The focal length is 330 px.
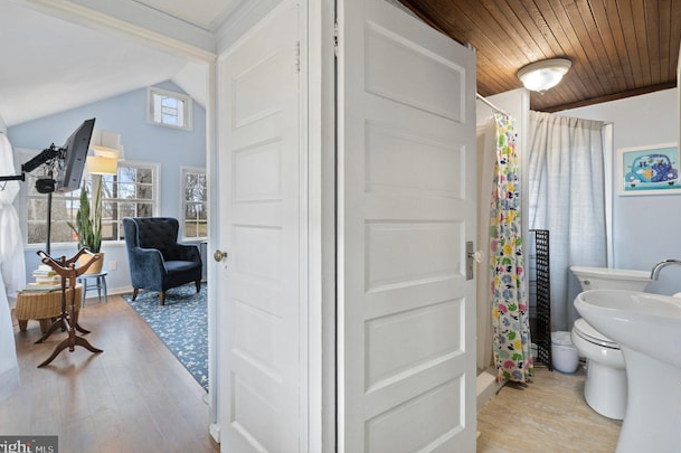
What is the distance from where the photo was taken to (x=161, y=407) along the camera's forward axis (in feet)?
6.41

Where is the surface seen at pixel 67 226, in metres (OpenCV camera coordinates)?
(-3.61, 0.00, 4.31)

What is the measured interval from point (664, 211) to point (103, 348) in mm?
4642

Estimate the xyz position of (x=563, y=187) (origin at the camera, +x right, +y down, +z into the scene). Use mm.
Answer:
(1847, -325, 2716)

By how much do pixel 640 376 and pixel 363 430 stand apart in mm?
1191

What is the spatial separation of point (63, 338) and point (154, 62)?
2983 mm

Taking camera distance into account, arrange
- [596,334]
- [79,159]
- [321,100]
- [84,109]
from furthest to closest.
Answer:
[84,109]
[79,159]
[596,334]
[321,100]

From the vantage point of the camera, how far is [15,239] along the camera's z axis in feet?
11.1

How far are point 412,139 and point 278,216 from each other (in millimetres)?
598

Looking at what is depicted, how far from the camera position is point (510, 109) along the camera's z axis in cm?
258

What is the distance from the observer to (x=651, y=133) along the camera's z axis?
2.56 m

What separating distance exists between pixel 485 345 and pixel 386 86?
1992 mm

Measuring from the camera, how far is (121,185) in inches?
185

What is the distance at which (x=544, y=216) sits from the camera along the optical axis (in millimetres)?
2777

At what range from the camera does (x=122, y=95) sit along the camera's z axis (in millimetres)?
4568

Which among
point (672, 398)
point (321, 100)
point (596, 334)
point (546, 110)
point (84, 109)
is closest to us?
point (321, 100)

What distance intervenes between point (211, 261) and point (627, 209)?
3.17 meters

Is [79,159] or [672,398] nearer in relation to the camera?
[672,398]

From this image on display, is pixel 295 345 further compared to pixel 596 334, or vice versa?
pixel 596 334

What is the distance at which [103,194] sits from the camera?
15.0 feet

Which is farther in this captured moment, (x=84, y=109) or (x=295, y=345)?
(x=84, y=109)

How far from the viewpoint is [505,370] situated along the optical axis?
2262mm

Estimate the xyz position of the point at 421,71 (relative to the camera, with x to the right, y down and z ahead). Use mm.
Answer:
(325, -627, 1312)
